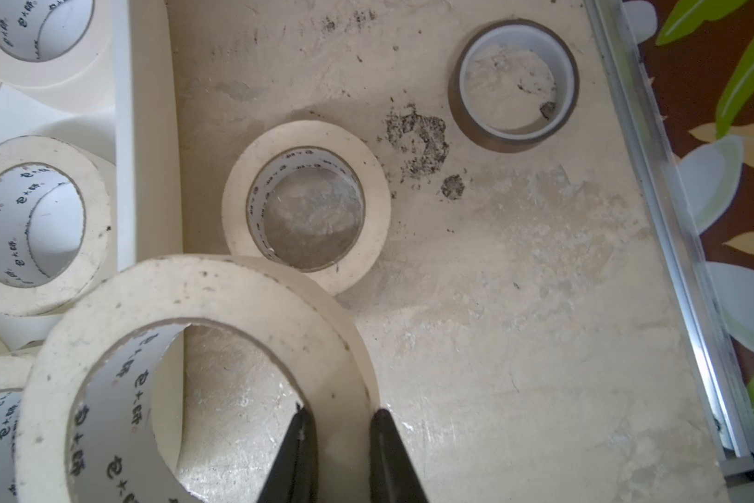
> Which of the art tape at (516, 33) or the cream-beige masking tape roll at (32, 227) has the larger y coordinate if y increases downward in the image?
The cream-beige masking tape roll.
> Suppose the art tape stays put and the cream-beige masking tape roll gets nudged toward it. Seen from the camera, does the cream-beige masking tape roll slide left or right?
Right.
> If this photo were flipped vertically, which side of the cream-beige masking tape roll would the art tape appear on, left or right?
Right.
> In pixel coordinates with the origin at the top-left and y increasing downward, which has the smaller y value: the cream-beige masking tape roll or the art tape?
The art tape.
